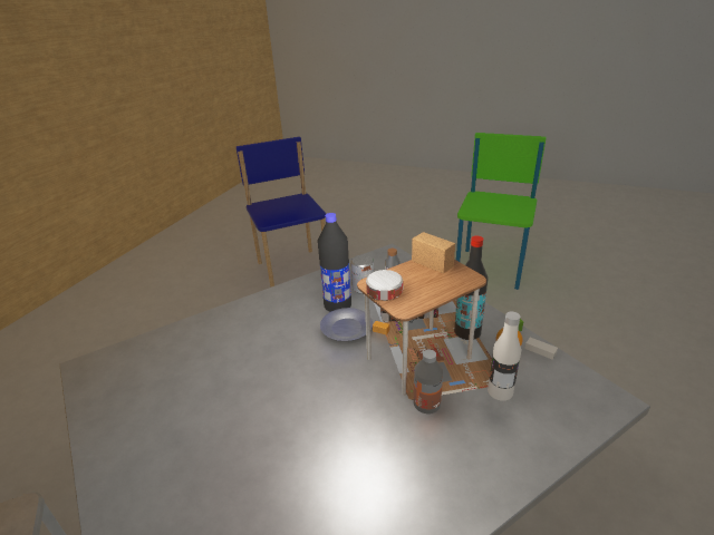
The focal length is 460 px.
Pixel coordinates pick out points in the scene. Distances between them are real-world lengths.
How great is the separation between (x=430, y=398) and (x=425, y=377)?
0.207ft

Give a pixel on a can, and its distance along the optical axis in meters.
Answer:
(384, 285), 1.032 meters

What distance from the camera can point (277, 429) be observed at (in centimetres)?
105.3

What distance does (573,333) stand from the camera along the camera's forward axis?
8.235ft

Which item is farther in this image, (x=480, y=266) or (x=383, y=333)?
(x=383, y=333)

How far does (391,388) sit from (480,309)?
1.062 ft

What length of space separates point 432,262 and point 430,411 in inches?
13.98

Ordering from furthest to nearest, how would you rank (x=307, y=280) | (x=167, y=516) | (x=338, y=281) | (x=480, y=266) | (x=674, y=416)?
(x=674, y=416)
(x=307, y=280)
(x=338, y=281)
(x=480, y=266)
(x=167, y=516)

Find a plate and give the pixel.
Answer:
(345, 324)

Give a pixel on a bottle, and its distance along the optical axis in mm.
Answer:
[427,383], 1023 mm

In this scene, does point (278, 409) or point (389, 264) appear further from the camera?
point (389, 264)

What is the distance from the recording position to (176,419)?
1.09m

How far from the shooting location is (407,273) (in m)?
1.14

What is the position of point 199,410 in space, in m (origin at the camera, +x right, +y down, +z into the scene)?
(-0.381, 0.346, 1.111)

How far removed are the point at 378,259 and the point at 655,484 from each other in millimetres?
1362

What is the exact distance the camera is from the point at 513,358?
102.7 centimetres

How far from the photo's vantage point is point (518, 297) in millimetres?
2822

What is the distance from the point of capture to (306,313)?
1.43 meters

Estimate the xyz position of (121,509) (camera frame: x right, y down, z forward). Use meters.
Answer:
(-0.464, 0.477, 0.904)

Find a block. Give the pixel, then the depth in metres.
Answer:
(541,348), 1.217 metres

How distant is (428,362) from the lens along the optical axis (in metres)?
1.01
